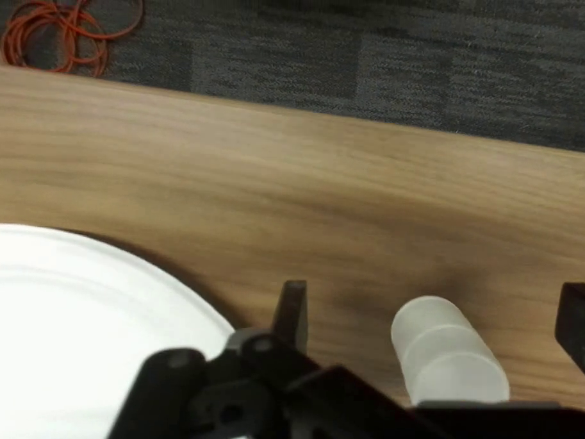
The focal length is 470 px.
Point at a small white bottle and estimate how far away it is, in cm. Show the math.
Pixel: (456, 368)
Edge pixels: (400, 368), (484, 342)
Size in the image = √((484 - 400)² + (368 - 342)²) = 88 px
Physical size ≈ 3.0 cm
Distance = focal length × physical size / size in the image = 470 × 3.0 / 88 = 16.0 cm
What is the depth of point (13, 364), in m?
0.205
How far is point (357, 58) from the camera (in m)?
1.199
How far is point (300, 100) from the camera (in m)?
1.220
